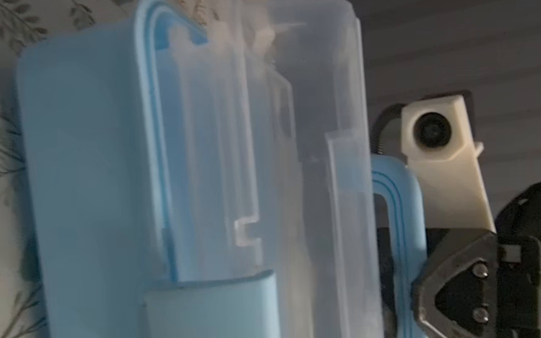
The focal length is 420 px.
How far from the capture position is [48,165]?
0.580ft

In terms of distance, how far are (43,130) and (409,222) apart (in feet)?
0.540

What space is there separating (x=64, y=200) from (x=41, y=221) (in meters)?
0.015

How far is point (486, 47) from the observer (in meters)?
0.650

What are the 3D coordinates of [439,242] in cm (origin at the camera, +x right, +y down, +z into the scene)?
(8.9, 3.7, 21.8)

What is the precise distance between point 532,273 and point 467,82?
50.1cm

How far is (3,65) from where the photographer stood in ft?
0.682

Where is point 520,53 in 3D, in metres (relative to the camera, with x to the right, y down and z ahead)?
(0.375, -0.159, 0.636)

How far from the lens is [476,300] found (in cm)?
21.4

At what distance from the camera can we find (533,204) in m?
0.282

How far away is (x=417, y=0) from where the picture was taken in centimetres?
68.0

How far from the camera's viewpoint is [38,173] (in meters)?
0.178

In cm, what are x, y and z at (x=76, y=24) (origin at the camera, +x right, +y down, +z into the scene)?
(-11.6, -8.0, 26.0)

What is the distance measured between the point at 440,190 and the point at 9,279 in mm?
227

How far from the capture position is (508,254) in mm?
231

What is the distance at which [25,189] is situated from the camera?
0.207 meters
